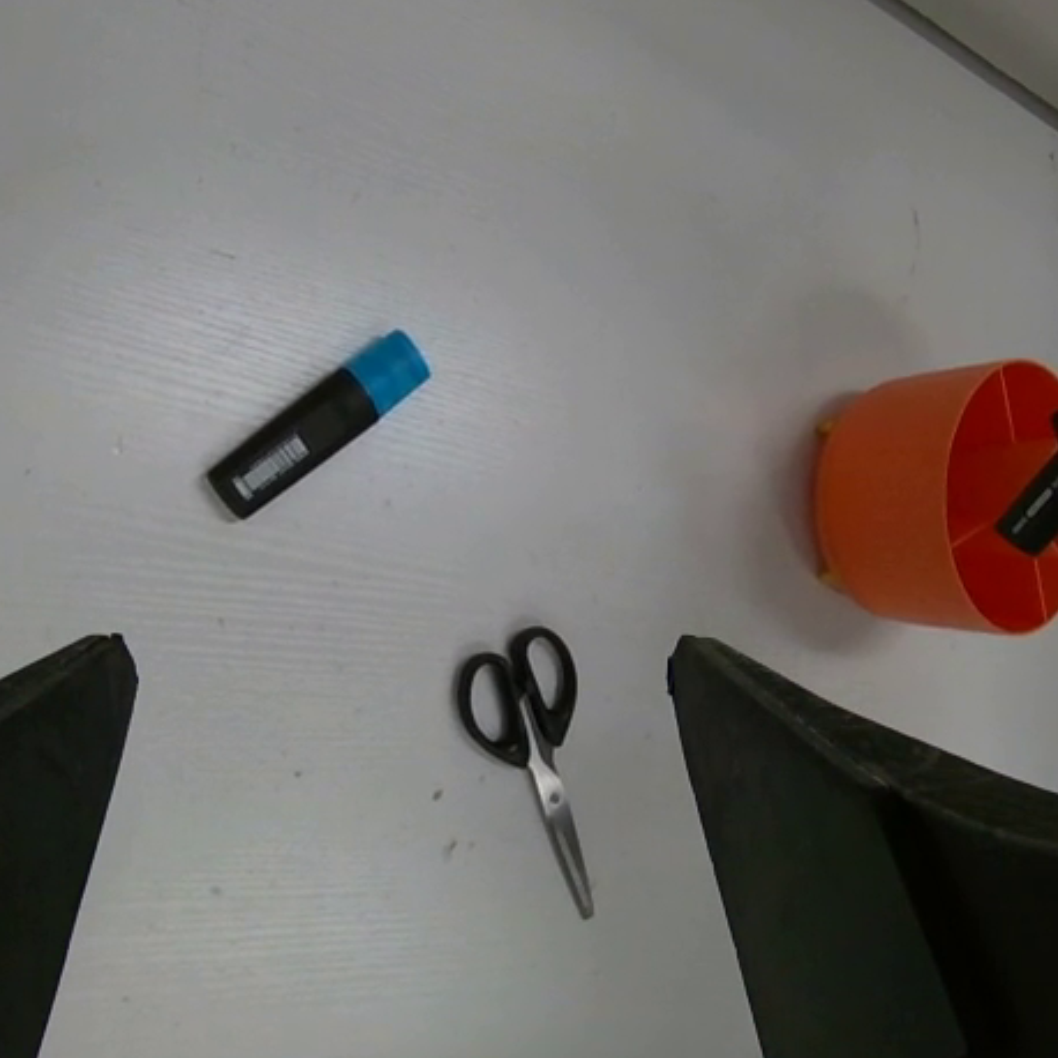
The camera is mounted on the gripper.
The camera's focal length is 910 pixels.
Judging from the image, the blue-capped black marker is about 10.4 cm long.
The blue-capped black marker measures 2.5 cm across.
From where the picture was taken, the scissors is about 43.8 cm away.
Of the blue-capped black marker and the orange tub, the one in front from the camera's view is the blue-capped black marker.
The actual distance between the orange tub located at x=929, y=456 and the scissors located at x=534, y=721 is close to 24.1 cm.
